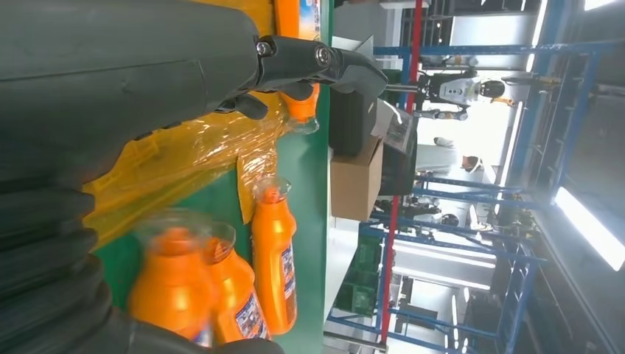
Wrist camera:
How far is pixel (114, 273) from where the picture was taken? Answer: 30.6 cm
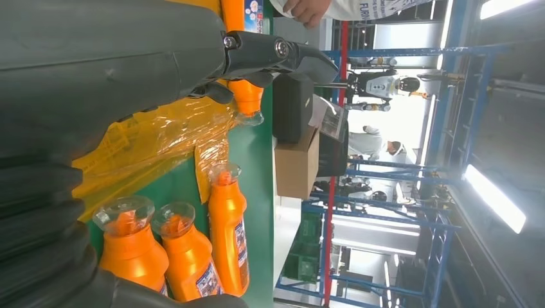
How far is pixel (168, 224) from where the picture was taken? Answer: 38.9 cm
